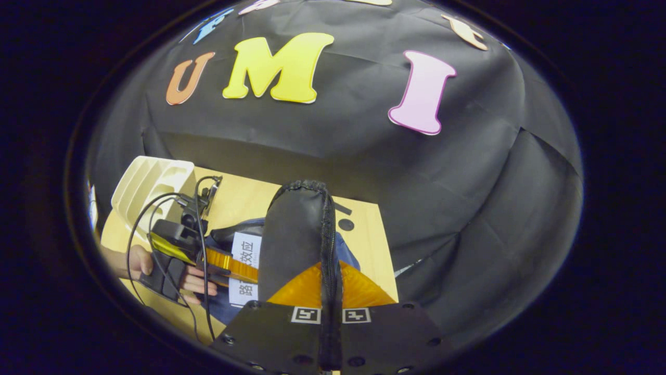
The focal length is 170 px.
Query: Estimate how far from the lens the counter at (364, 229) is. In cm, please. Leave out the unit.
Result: 56.5
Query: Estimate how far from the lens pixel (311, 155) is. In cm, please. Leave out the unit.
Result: 52.9
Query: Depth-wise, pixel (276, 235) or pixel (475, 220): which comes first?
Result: pixel (276, 235)
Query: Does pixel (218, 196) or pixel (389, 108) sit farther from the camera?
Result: pixel (218, 196)
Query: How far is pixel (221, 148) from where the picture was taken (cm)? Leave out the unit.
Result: 55.0
